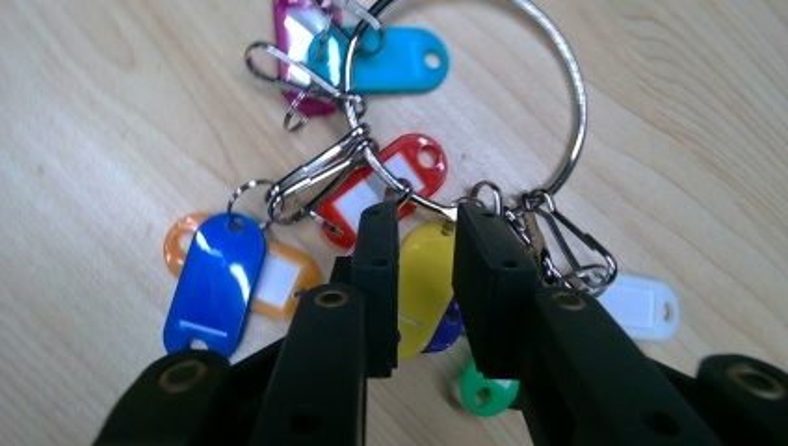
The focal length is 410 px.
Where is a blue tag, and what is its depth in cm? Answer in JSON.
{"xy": [222, 264], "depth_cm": 11.8}
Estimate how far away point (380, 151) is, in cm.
13.4
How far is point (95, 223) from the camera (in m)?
0.12
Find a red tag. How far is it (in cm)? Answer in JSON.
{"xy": [415, 157], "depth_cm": 13.4}
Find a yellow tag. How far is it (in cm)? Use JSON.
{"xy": [428, 246], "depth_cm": 11.4}
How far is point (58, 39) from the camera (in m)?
0.12
